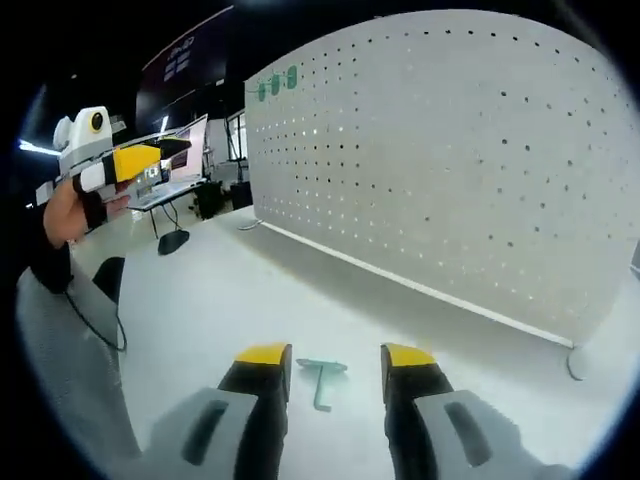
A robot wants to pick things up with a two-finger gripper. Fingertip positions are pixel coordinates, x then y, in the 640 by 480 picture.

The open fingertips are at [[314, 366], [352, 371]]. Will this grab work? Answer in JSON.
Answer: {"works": false, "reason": "finger_hits_object"}

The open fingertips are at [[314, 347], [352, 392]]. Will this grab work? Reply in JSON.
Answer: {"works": true}

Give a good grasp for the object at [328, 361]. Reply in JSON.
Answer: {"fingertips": [[310, 352], [337, 389]]}

